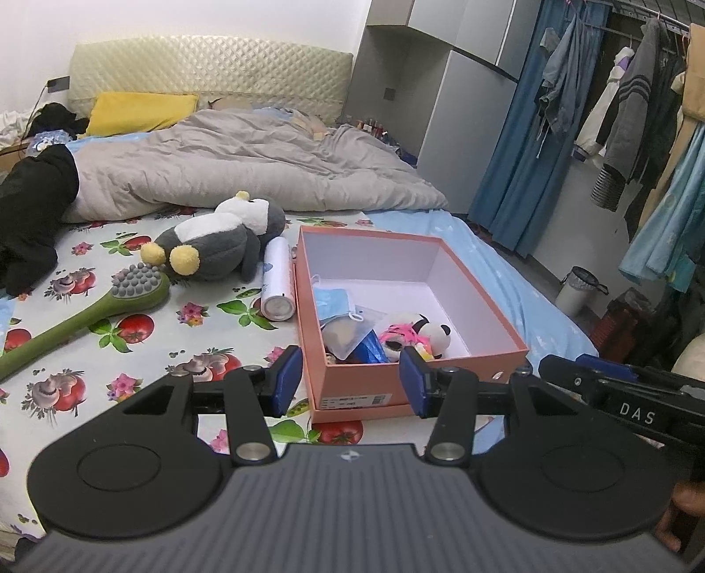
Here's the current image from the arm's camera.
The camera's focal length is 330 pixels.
From the lens, the point at (166,258) is about 530 mm away.
From the lens, the point at (121,255) is about 583 mm away.
From the lens, the point at (210,363) is about 453 mm away.
